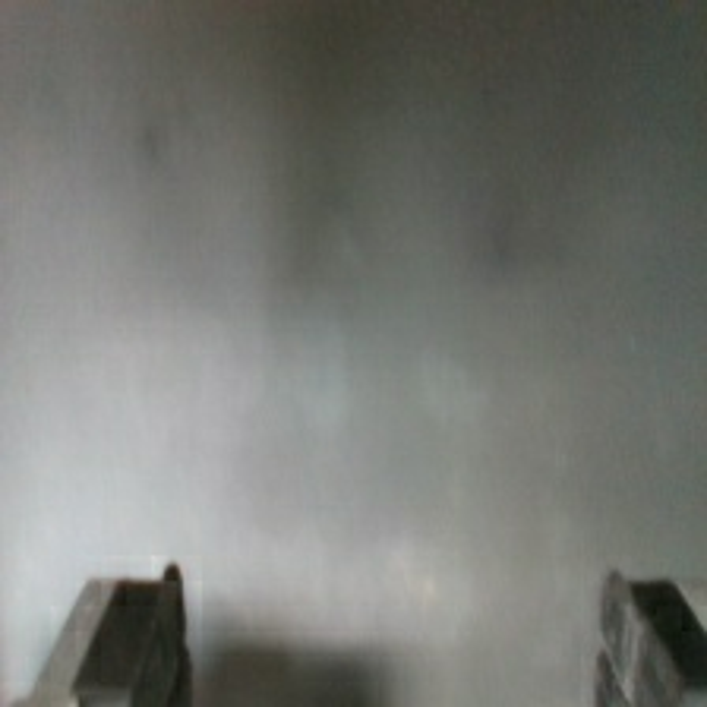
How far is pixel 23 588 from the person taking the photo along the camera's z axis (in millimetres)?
122

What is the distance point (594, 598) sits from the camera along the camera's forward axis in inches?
5.12

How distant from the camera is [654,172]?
0.111 meters

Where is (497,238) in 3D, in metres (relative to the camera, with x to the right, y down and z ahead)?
(0.031, -0.014, 0.112)

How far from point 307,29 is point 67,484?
0.081m

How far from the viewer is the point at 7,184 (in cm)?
10.5

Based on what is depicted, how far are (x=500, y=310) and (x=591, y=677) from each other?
6.5 cm

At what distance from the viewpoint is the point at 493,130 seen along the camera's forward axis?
0.352ft

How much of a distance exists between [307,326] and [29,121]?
6.2 cm

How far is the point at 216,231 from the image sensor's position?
109mm

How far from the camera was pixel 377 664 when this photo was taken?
0.131 m

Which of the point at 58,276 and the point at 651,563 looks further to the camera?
the point at 651,563

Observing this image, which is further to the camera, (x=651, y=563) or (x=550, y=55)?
(x=651, y=563)

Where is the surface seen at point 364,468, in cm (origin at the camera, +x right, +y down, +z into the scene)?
(0.1, 1.6, 12.1)

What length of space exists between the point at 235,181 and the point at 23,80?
0.142 ft

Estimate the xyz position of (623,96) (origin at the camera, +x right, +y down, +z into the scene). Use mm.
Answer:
(57, -30, 107)

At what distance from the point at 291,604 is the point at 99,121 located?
0.250 ft

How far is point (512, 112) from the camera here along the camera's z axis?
0.107m

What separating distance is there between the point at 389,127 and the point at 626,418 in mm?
70

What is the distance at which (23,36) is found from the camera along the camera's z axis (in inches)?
3.94

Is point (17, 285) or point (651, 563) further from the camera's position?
point (651, 563)
